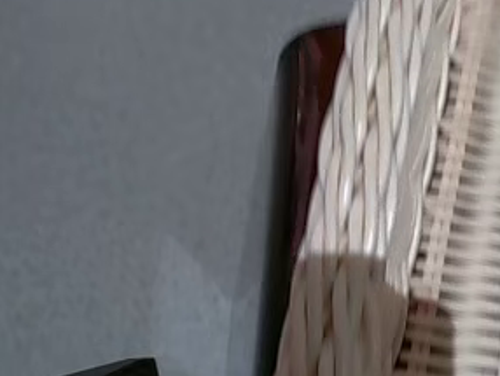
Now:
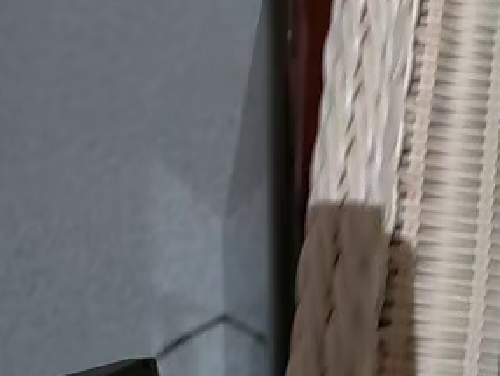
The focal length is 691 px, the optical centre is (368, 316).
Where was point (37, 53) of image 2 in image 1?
[60, 120]
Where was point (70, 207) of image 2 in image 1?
[75, 277]
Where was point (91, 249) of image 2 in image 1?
[92, 322]
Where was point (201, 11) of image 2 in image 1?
[229, 89]
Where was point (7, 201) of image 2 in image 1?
[11, 267]
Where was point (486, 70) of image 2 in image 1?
out of view
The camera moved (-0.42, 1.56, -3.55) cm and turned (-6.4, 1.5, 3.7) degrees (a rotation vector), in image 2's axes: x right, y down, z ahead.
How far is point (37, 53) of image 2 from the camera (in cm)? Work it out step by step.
Match in image 1: (60, 120)
Lens distortion: small
With the camera's turn undone = (60, 120) rotated by (6.4, -1.5, -3.7) degrees = (11, 53)
Disparity in x = 11 - 37 = -26 px
Pixels from centre = 11 - 368 = -357 px
Depth = (focal length * move right - pixels from centre * move ahead) / disparity = (691 * (-0.42) - (-357) * (-3.55)) / (-26) = (-290.22 - 1267.35) / (-26) = -1557.57 / (-26) = 59.9 cm
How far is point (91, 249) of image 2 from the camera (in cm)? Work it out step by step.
Match in image 1: (92, 322)
Lens distortion: small
With the camera's turn undone = (92, 322) rotated by (6.4, -1.5, -3.7) degrees = (68, 263)
Disparity in x = 68 - 91 = -23 px
Pixels from centre = 68 - 368 = -300 px
Depth = (focal length * move right - pixels from centre * move ahead) / disparity = (691 * (-0.42) - (-300) * (-3.55)) / (-23) = (-290.22 - 1065) / (-23) = -1355.22 / (-23) = 58.9 cm
